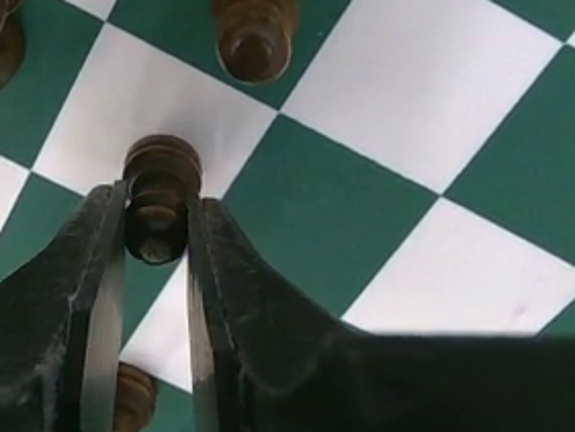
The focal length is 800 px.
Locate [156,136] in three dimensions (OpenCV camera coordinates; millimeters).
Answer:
(-26, -16, 154)

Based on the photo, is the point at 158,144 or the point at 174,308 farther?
the point at 174,308

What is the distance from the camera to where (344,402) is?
0.04 m

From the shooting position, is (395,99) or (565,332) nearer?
(395,99)

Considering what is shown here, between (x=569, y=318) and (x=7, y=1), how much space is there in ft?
0.44

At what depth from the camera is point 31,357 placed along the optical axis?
0.241 ft

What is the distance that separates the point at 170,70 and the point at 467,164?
6.0 centimetres

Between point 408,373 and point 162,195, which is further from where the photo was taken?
point 162,195

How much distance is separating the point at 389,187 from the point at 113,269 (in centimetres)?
6.6

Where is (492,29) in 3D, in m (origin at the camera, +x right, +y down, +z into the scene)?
(0.036, -0.033, 0.145)

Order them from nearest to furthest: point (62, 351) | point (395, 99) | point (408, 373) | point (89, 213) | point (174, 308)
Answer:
point (408, 373), point (62, 351), point (89, 213), point (395, 99), point (174, 308)

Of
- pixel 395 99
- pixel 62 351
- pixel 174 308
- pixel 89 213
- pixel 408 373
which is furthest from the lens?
pixel 174 308

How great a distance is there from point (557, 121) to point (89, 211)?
0.09m

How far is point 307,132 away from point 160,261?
1.49 inches

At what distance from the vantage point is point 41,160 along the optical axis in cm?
15.7

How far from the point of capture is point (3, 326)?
0.08m

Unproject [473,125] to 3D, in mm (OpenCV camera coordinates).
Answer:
(34, -17, 155)

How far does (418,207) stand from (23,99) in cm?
8.1

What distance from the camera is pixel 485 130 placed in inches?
6.14

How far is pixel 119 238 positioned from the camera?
12.9 centimetres

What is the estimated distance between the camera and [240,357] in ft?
0.25

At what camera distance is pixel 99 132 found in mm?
154

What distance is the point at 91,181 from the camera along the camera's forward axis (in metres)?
0.16
